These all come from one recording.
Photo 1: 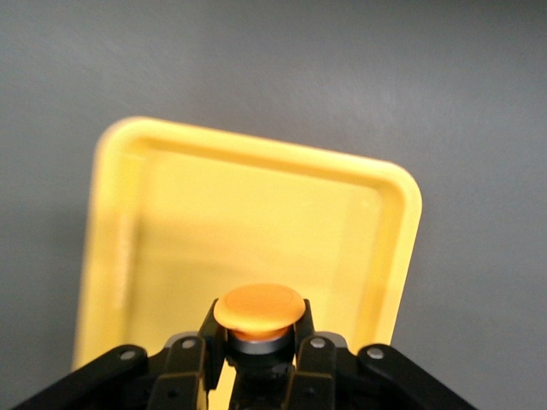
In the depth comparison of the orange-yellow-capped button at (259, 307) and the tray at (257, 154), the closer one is the orange-yellow-capped button.
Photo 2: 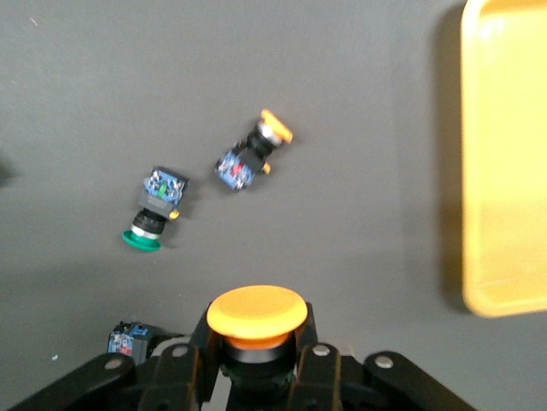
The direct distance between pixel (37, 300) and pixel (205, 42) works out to 12 inches.
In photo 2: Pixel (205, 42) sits 13 inches from the camera.
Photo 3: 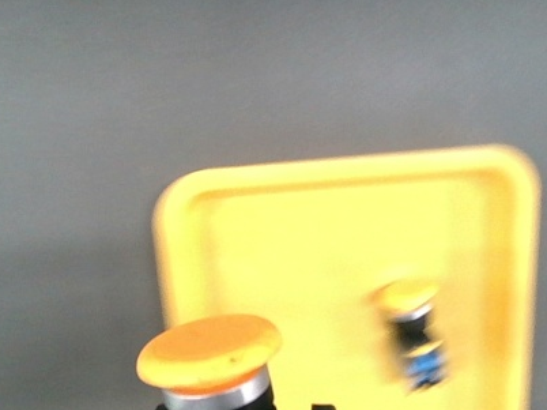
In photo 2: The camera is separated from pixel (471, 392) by 17 inches.
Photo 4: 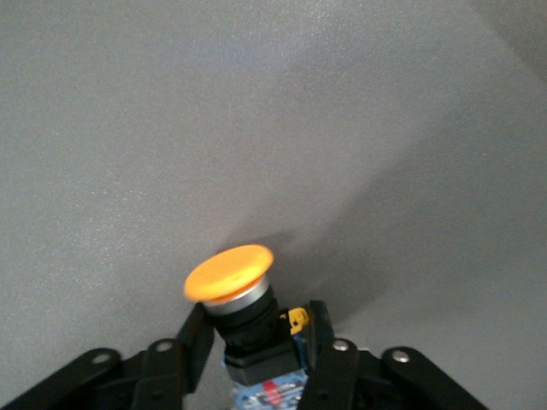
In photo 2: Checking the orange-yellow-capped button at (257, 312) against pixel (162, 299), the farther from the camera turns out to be pixel (162, 299).
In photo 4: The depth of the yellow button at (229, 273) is 5 inches.
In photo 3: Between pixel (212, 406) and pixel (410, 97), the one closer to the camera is pixel (212, 406).
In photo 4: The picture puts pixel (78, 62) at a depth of 6 inches.
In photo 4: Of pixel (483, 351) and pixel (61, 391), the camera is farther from pixel (483, 351).
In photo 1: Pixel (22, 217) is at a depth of 12 inches.
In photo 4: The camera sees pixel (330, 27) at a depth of 6 inches.
